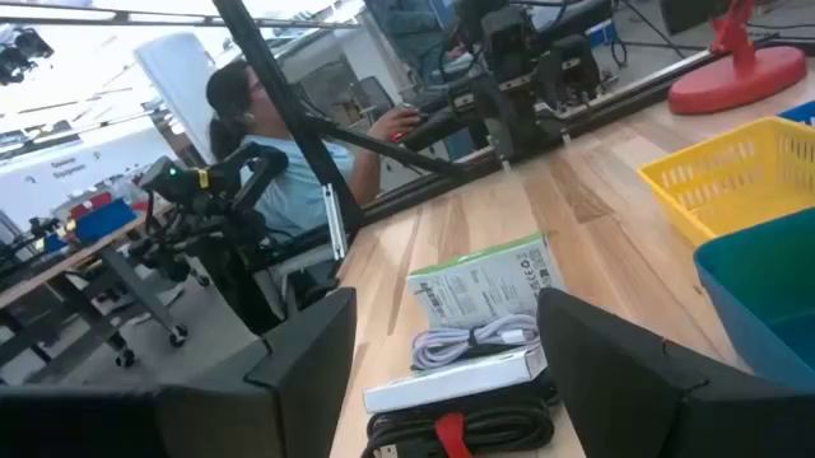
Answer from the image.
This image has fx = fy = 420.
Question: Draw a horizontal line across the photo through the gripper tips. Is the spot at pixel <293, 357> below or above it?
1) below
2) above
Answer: 1

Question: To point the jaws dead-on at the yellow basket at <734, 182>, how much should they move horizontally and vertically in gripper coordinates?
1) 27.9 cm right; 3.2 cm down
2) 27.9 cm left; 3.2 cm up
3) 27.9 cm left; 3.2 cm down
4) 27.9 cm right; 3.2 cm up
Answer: 1

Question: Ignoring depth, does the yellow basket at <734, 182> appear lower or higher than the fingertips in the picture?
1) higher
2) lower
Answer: 1

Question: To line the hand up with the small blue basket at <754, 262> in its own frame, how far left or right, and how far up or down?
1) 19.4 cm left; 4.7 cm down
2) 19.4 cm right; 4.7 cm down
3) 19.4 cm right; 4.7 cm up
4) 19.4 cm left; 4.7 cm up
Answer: 2

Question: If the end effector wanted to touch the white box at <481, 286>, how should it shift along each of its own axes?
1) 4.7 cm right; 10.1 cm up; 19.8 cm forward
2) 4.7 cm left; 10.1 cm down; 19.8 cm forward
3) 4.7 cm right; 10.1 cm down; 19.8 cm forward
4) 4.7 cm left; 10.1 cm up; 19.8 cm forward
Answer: 3

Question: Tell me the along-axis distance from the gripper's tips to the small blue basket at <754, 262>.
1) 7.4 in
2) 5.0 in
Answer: 2

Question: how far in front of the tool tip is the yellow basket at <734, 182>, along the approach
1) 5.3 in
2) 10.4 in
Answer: 2

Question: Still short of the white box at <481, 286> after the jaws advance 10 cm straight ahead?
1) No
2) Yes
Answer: 2

